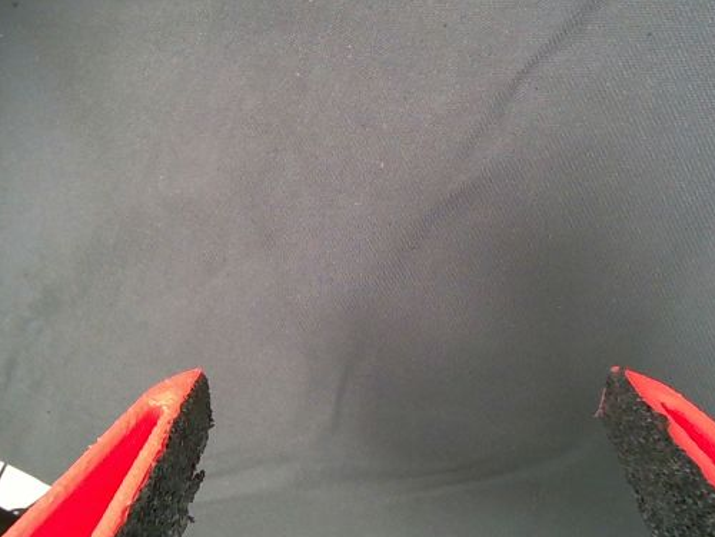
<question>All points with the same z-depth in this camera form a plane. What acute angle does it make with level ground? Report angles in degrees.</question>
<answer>16°.</answer>
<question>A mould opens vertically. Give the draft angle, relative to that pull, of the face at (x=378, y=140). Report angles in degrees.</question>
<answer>90°.</answer>
